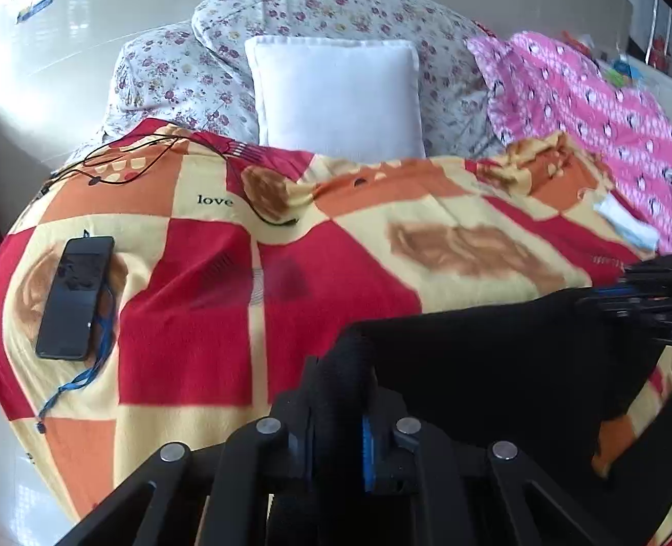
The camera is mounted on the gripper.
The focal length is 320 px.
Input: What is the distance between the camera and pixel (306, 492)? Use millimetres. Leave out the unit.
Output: 63
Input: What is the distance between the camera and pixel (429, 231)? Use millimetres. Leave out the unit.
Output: 388
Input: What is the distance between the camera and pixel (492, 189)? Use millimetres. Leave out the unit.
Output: 548
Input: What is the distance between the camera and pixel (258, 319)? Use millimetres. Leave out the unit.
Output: 210
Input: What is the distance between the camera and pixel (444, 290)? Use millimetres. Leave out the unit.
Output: 244
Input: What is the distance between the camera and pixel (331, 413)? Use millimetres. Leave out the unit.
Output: 89
